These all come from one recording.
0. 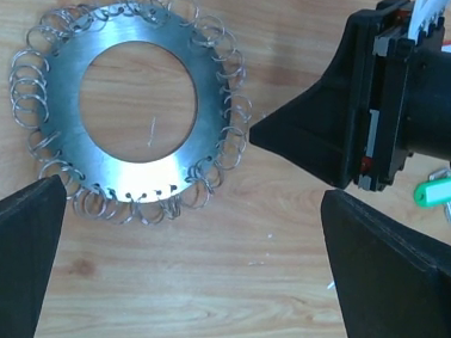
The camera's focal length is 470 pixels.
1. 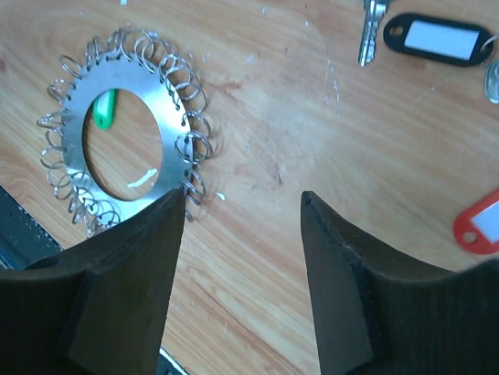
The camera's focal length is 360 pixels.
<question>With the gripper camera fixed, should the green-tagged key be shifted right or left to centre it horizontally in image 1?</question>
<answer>Right</answer>
